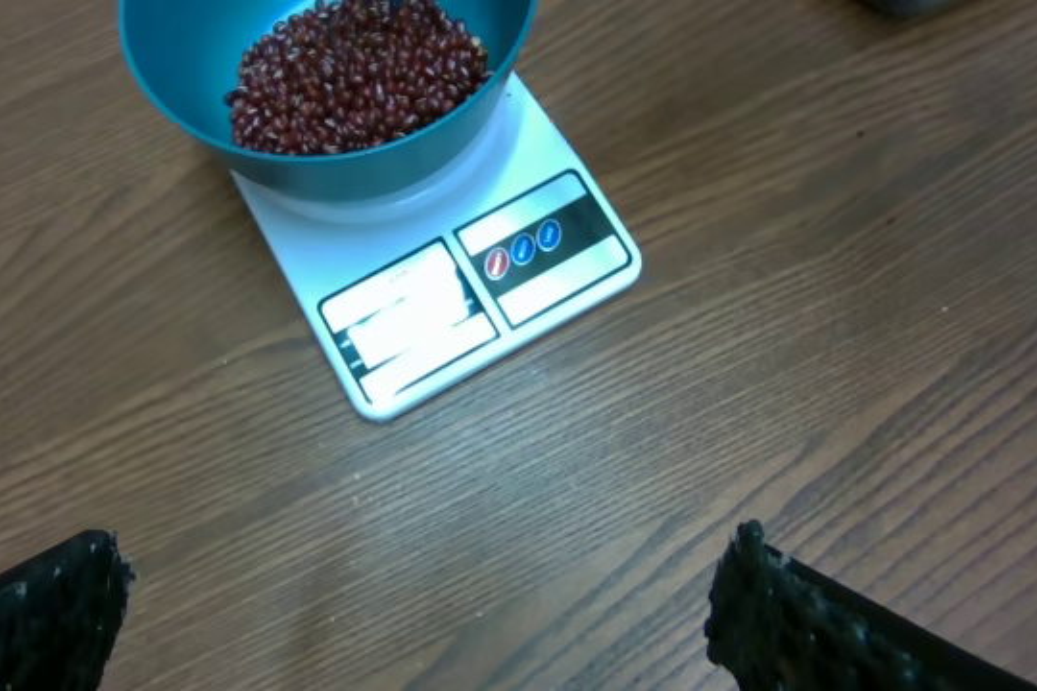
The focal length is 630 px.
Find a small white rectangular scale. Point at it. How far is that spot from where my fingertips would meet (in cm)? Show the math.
Where the fingertips would meet: at (422, 567), depth ≈ 9.5 cm
Small white rectangular scale: at (440, 269), depth ≈ 29.3 cm
Ahead = object depth - fingertip depth = 29.3 - 9.5 = 19.8 cm
Right of the fingertips ≈ 0.6 cm
Down from the fingertips ≈ -7.0 cm
Distance = sqrt(ahead^2 + right^2 + down^2) = sqrt(19.8^2 + 0.6^2 + (-7.0)^2) = 21.0 cm
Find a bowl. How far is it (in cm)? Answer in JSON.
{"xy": [185, 37], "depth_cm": 27.8}
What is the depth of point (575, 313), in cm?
29.1
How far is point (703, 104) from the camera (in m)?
0.334
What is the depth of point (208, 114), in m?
0.285
